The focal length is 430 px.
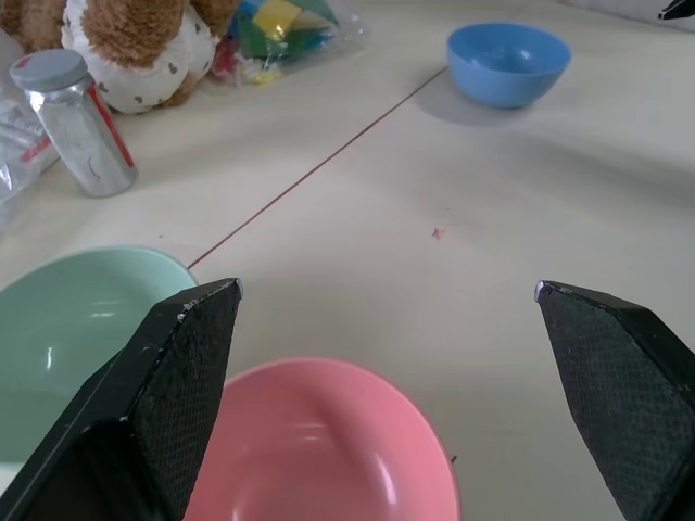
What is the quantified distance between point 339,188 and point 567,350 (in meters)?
0.30

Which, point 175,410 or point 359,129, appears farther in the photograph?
point 359,129

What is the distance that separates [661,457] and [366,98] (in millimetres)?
456

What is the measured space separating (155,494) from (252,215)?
0.30 m

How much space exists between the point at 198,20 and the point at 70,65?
0.15m

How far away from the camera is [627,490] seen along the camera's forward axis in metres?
0.07

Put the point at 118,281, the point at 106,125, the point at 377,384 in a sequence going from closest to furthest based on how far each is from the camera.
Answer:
the point at 377,384 → the point at 118,281 → the point at 106,125

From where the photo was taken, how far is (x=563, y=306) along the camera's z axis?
87 millimetres

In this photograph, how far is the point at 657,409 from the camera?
0.06 metres

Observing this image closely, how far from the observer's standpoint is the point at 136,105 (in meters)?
0.41

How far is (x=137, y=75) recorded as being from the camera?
0.39 m

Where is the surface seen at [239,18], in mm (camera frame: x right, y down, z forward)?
(-122, -277, 486)

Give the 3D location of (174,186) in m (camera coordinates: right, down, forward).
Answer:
(-0.152, -0.067, 0.377)

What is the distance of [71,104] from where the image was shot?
314mm

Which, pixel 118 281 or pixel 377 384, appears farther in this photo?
pixel 118 281

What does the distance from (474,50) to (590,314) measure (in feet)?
1.60

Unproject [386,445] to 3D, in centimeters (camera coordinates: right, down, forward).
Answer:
(1.9, 9.0, 21.0)

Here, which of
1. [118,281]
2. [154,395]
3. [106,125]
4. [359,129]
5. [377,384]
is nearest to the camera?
[154,395]

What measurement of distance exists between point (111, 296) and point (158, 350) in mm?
232

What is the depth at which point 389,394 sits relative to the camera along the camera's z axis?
0.657 ft

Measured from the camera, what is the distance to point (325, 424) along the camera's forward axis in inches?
8.82

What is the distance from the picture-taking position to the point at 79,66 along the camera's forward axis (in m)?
0.31

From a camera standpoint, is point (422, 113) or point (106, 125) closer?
point (106, 125)
